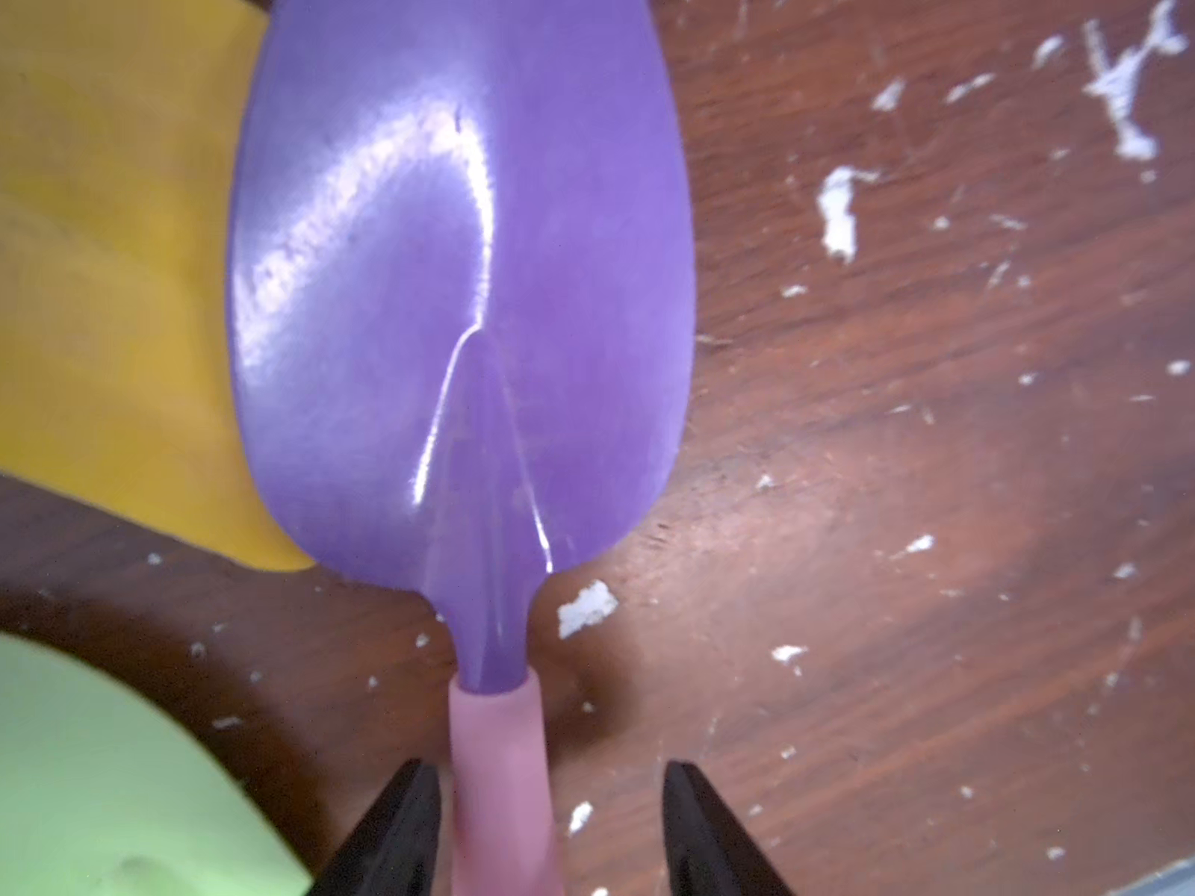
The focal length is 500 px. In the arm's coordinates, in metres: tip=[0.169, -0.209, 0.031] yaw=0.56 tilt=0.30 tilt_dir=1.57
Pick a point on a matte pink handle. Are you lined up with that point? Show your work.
Matte pink handle: at (497, 774)
Where the gripper would land: (544, 769)
Gap right in the image ≈ -0.010 m
Gap up in the image ≈ 0.004 m
Image right, in the arm's axes = (cos(yaw), sin(yaw)) = (cos(0.56), sin(0.56)) = (0.847, 0.531)
Image up, in the arm's axes = (-sin(yaw), cos(yaw)) = (-0.531, 0.847)
Move = gap right · image right + gap up · image up = -0.010 · (0.847, 0.531) + 0.004 · (-0.531, 0.847) = (-0.011, -0.002) m
New position = tip + move = (0.169, -0.209) + (-0.011, -0.002) = (0.158, -0.211) m
Distance to move = √((-0.011)² + (-0.002)²) = 0.011 m
Lined up (within 0.02 m)? 0.011 < 0.02, so yes
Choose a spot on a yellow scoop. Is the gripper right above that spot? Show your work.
Yellow scoop: at (37, 270)
Where the gripper would land: (544, 769)
Gap right in the image ≈ -0.072 m
Gap up in the image ≈ 0.082 m
Image right, in the arm's axes = (cos(yaw), sin(yaw)) = (cos(0.56), sin(0.56)) = (0.847, 0.531)
Image up, in the arm's axes = (-sin(yaw), cos(yaw)) = (-0.531, 0.847)
Move = gap right · image right + gap up · image up = -0.072 · (0.847, 0.531) + 0.082 · (-0.531, 0.847) = (-0.105, 0.031) m
New position = tip + move = (0.169, -0.209) + (-0.105, 0.031) = (0.064, -0.178) m
Distance to move = √((-0.105)² + 0.031²) = 0.109 m
Lined up (within 0.02 m)? 0.109 ≥ 0.02, so no
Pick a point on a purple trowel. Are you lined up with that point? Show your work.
Purple trowel: at (463, 311)
Where the gripper would land: (544, 769)
Gap right in the image ≈ -0.012 m
Gap up in the image ≈ 0.076 m
Image right, in the arm's axes = (cos(yaw), sin(yaw)) = (cos(0.56), sin(0.56)) = (0.847, 0.531)
Image up, in the arm's axes = (-sin(yaw), cos(yaw)) = (-0.531, 0.847)
Move = gap right · image right + gap up · image up = -0.012 · (0.847, 0.531) + 0.076 · (-0.531, 0.847) = (-0.051, 0.058) m
New position = tip + move = (0.169, -0.209) + (-0.051, 0.058) = (0.118, -0.151) m
Distance to move = √((-0.051)² + 0.058²) = 0.077 m
Lined up (within 0.02 m)? 0.077 ≥ 0.02, so no
